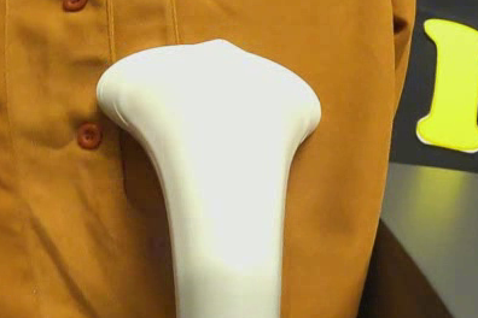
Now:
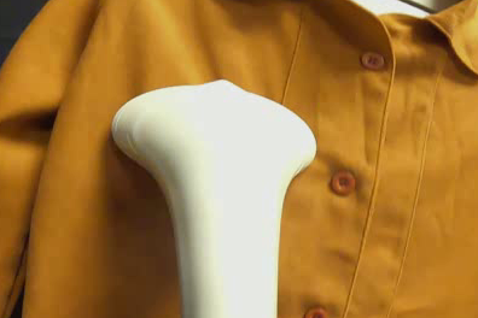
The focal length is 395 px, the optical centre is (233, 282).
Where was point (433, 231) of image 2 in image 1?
[209, 15]
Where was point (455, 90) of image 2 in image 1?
out of view
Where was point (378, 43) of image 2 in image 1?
out of view
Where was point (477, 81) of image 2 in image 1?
out of view
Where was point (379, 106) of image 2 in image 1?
out of view
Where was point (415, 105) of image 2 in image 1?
out of view
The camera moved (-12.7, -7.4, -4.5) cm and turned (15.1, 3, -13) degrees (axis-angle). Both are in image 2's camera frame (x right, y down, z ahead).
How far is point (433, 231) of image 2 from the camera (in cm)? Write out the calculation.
Match in image 1: (209, 15)
Lens distortion: too large to triangulate
Estimated depth ≈ 24.3 cm
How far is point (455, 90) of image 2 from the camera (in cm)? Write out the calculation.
Match in image 1: out of view, so can't triangulate
Estimated depth ≈ 21.7 cm
